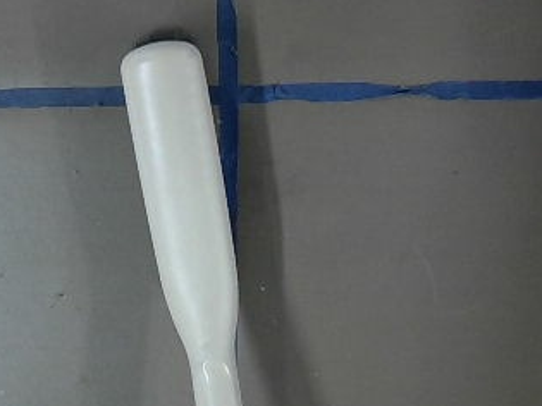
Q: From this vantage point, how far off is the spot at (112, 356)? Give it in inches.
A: 17.6in.
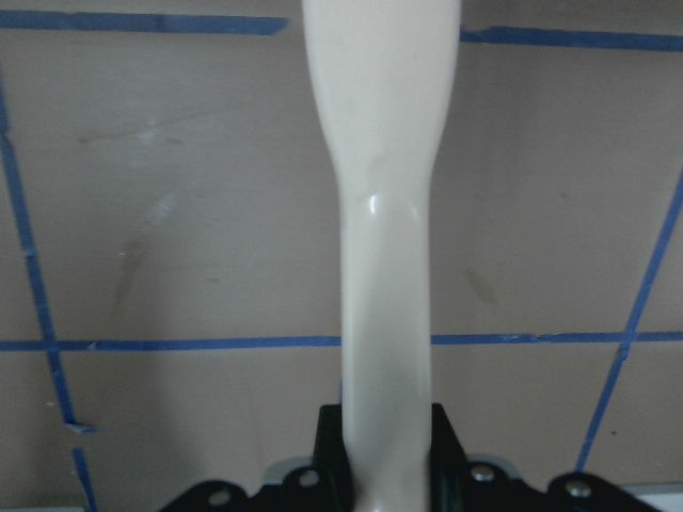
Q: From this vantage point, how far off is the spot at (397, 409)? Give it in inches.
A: 5.0in.
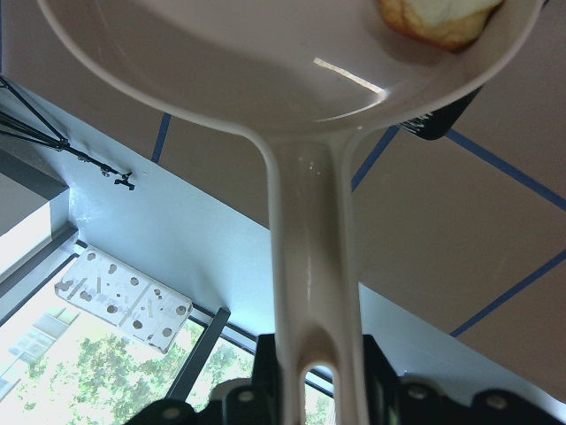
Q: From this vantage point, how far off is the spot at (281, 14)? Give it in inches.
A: 7.9in.
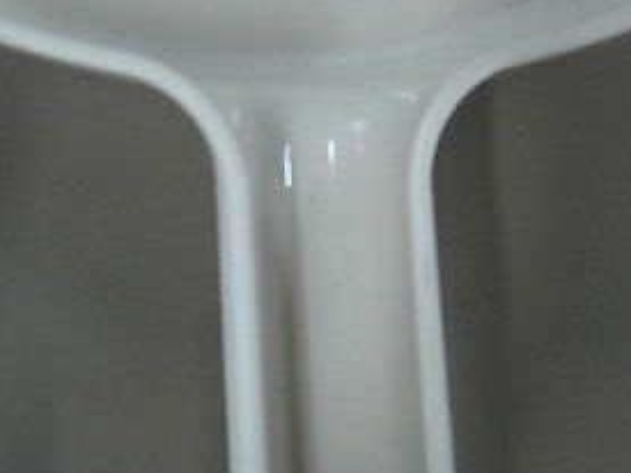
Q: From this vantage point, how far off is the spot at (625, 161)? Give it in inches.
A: 8.6in.
